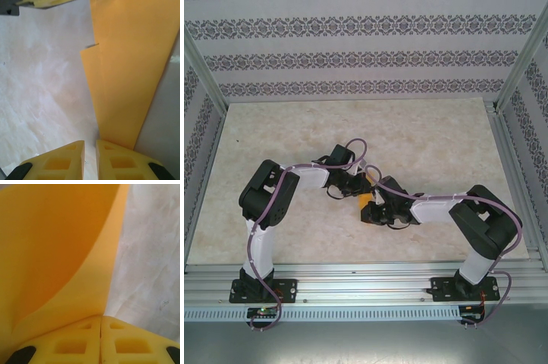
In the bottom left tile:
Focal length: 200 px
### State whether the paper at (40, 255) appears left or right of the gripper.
The paper at (40, 255)? left.

